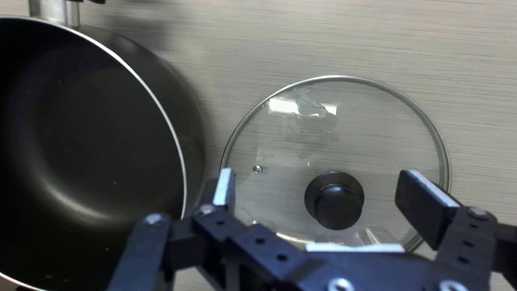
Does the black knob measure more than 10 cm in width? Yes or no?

No

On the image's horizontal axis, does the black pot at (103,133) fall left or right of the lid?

left

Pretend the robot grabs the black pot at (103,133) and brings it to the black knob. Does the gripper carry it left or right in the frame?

right

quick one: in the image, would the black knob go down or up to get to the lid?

up

